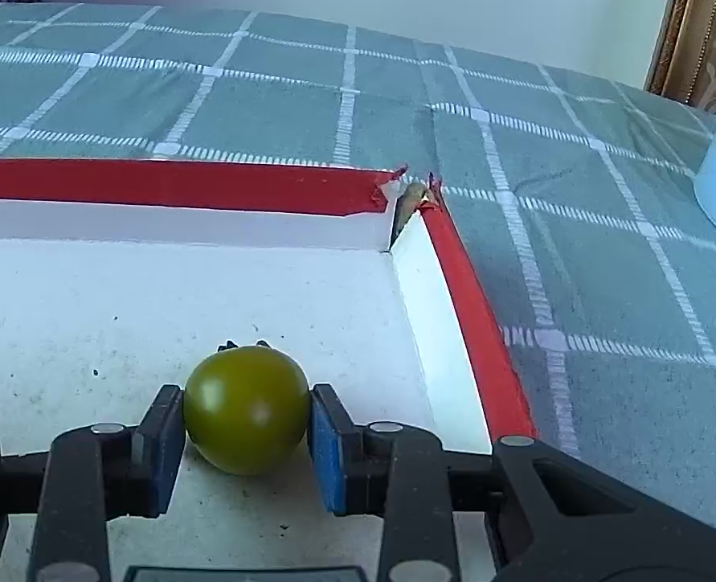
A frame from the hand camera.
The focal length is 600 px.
measured depth of the point at x=106, y=342 ... 0.19 metres
the point at x=494, y=261 observed depth ... 0.27 metres
the point at x=386, y=366 distance from viewpoint ... 0.21 metres
farther of the point at x=96, y=330 and the point at x=648, y=352 ... The point at x=648, y=352
the point at x=603, y=140 camera depth ... 0.41 metres
